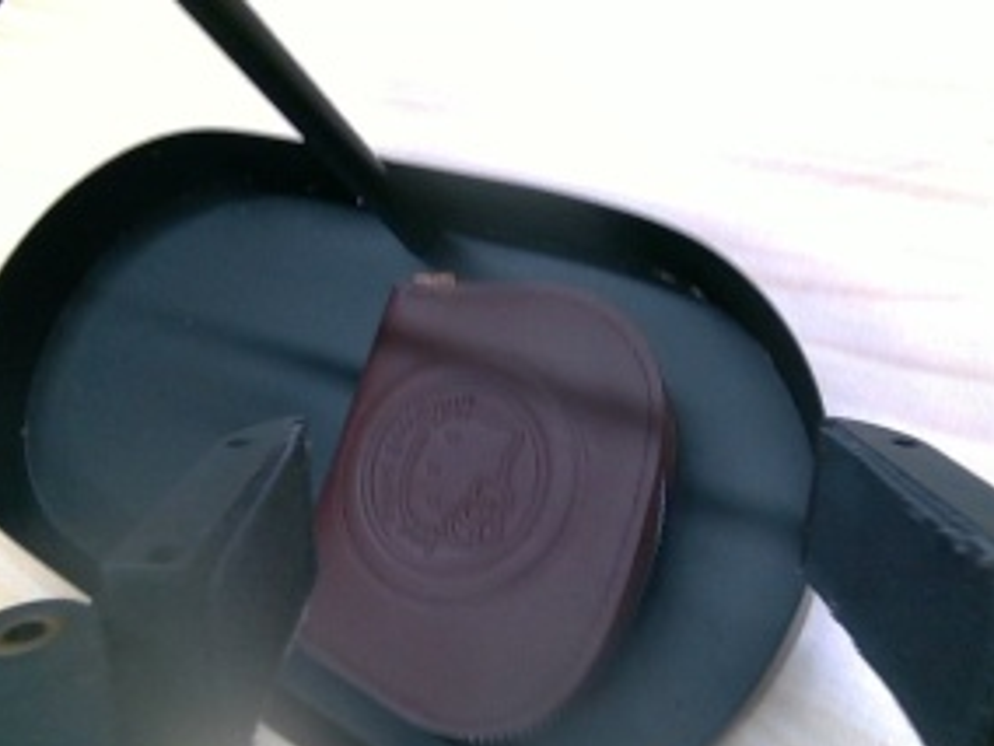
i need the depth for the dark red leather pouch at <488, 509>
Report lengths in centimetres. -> 17.6 cm
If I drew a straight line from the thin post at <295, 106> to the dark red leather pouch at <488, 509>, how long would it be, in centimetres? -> 11.1 cm
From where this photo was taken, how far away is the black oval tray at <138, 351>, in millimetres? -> 285 mm
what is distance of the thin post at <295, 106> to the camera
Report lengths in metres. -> 0.189 m
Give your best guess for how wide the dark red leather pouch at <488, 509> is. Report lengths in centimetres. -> 8.3 cm
